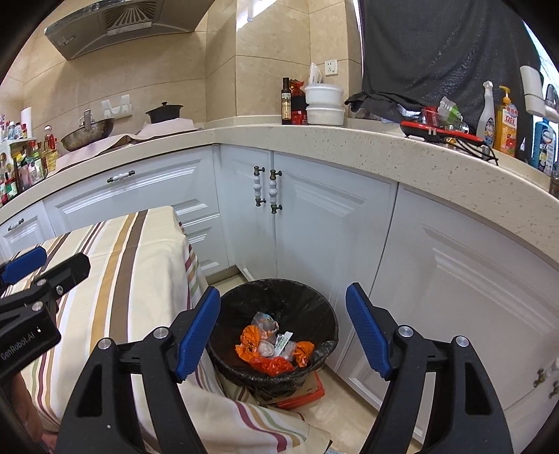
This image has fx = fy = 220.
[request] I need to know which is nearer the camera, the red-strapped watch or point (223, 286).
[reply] I can't tell, because I don't see any red-strapped watch.
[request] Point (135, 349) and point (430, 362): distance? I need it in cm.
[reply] 11.9 cm
